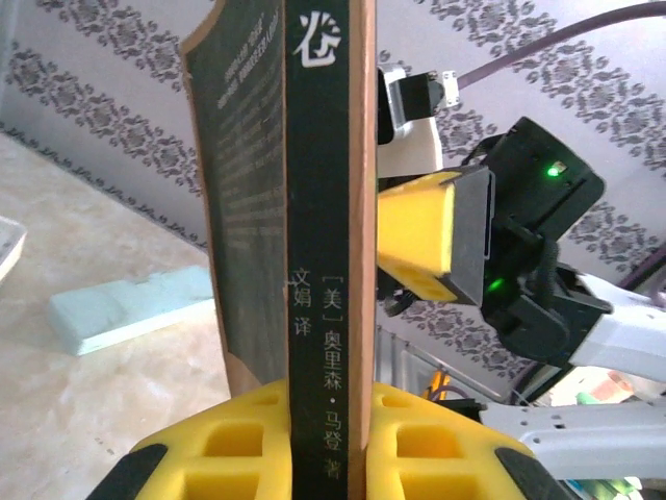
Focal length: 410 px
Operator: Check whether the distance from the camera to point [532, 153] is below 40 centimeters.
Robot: yes
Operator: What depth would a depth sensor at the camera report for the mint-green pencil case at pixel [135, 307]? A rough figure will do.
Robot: Approximately 45 centimeters.
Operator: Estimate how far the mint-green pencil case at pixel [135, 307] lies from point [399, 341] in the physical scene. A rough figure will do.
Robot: About 45 centimeters, straight-line.
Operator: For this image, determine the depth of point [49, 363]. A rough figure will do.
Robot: Close to 37 centimeters.
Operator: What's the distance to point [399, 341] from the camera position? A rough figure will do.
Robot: Point [399, 341] sits about 72 centimeters away.
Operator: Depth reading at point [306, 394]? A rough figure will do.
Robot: Estimated at 7 centimeters.
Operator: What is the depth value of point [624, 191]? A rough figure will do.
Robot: It's 58 centimeters away.
